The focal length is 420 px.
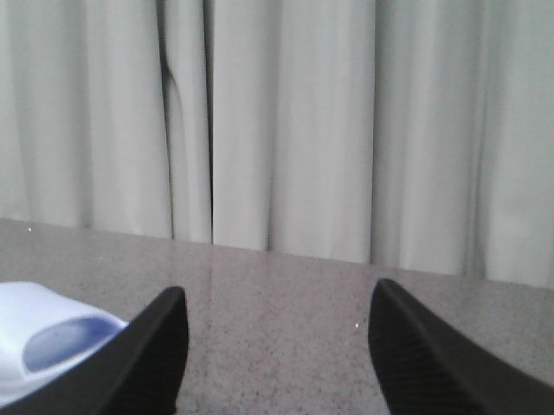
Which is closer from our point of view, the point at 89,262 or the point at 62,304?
the point at 62,304

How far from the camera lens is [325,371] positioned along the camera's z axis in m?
0.384

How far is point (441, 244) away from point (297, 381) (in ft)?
1.176

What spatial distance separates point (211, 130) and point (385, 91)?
0.281m

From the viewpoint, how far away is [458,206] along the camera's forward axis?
0.619 meters

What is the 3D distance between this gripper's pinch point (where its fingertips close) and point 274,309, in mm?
395

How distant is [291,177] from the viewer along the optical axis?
69.0 cm

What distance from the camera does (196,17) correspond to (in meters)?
0.661

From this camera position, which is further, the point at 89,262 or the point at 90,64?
the point at 90,64

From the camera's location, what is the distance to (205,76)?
0.680m

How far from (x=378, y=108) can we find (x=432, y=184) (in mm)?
136

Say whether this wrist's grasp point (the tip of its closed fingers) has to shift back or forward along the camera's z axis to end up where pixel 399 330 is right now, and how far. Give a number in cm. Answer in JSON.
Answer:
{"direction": "back", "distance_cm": 2.5}

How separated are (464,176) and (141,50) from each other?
538 millimetres

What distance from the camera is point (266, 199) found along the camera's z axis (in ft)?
2.264

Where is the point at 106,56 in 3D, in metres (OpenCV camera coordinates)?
(-0.294, -0.241, 0.725)

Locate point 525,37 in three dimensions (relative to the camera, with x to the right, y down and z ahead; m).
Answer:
(0.321, -0.210, 0.558)

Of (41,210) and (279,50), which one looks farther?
(41,210)

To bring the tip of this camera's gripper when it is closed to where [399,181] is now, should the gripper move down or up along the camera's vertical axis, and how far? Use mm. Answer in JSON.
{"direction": "up", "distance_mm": 58}

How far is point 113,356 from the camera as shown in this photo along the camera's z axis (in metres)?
0.080

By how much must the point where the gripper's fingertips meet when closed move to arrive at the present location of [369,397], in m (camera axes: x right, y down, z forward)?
(0.072, 0.132, 0.233)

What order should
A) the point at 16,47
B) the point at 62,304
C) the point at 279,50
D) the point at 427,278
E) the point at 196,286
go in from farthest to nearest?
the point at 16,47, the point at 279,50, the point at 427,278, the point at 196,286, the point at 62,304

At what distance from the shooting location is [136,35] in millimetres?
688

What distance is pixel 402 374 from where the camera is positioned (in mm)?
92

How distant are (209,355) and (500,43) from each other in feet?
1.756

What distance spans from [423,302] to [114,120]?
0.574m

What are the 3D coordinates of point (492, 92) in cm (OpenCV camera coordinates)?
(29.3, -14.7, 58.8)

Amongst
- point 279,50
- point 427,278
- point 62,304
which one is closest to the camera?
point 62,304
